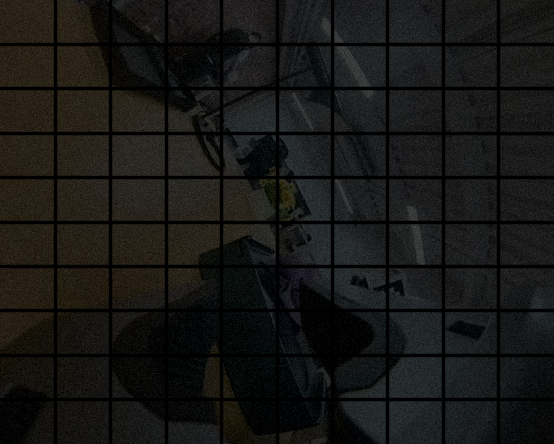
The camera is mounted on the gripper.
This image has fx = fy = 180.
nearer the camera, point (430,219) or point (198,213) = point (198,213)
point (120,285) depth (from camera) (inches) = 5
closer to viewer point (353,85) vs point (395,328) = point (395,328)
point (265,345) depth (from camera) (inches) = 7
